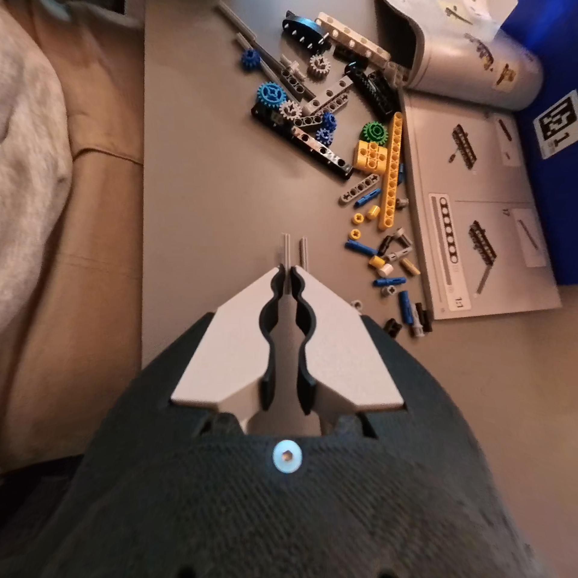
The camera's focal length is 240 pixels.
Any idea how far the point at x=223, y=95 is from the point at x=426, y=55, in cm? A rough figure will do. 15cm or so.
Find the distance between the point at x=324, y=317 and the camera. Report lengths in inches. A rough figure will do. Roughly 4in from the viewpoint.
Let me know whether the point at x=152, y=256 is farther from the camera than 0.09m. Yes.
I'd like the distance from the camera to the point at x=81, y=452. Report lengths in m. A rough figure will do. Depth: 0.20m.
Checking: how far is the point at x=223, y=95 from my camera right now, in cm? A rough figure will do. The point at x=223, y=95 sits about 18cm away.
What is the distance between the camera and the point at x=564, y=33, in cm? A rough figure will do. Roughly 19cm.
